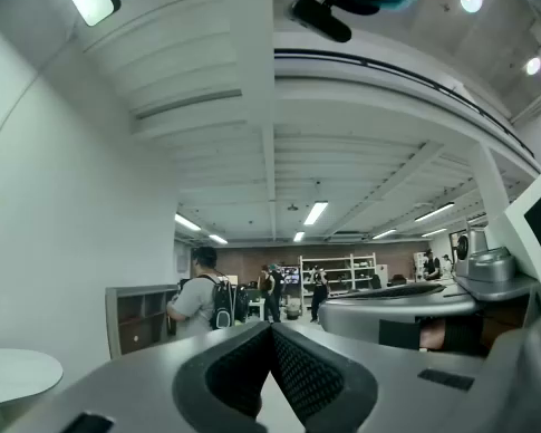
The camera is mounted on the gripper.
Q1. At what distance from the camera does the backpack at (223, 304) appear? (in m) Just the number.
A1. 1.07

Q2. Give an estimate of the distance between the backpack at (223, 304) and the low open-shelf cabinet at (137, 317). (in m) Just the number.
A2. 0.74

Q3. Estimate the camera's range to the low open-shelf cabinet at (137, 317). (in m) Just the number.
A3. 0.97

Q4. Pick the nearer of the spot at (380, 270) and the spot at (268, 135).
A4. spot at (268, 135)

